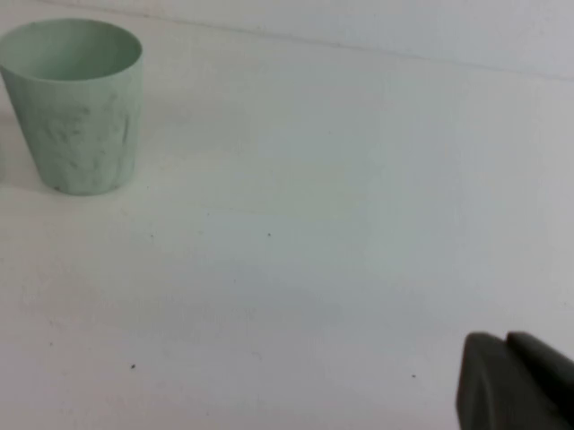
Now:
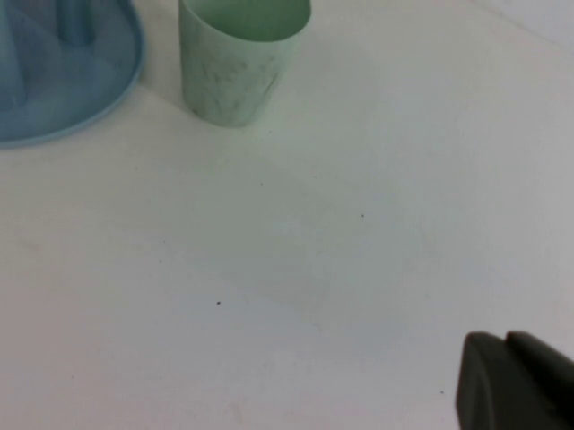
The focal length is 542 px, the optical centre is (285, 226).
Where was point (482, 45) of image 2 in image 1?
[329, 71]
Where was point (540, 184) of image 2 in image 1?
[426, 162]
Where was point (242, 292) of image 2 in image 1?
[157, 344]
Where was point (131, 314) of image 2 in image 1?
[27, 409]
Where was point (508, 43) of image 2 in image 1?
[352, 64]
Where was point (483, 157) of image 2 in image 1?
[366, 155]
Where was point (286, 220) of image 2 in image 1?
[187, 260]
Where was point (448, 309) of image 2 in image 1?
[385, 293]
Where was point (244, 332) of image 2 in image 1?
[171, 385]
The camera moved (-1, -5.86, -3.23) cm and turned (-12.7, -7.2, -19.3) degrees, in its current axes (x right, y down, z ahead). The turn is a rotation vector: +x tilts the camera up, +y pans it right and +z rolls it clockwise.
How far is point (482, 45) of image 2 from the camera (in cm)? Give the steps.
Same point in image 1: (329, 71)
Lens distortion: small
Without the rotation = (329, 71) rotated by (12.7, 7.2, 19.3) degrees = (482, -35)
Disparity in y = -35 - 45 = -80 px
Pixels from centre = -35 - 226 = -261 px
Depth = (focal length · move down - pixels from centre · move ahead) / disparity = (542 · (-5.86) - (-261) · (-3.23)) / (-80) = (-3176.12 - 843.03) / (-80) = -4019.15 / (-80) = 50.2 cm
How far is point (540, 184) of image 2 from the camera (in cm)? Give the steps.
Same point in image 1: (426, 162)
Lens distortion: small
Without the rotation = (426, 162) rotated by (12.7, 7.2, 19.3) degrees = (544, 99)
Disparity in y = 99 - 184 = -85 px
Pixels from centre = 99 - 226 = -127 px
Depth = (focal length · move down - pixels from centre · move ahead) / disparity = (542 · (-5.86) - (-127) · (-3.23)) / (-85) = (-3176.12 - 410.21) / (-85) = -3586.33 / (-85) = 42.2 cm
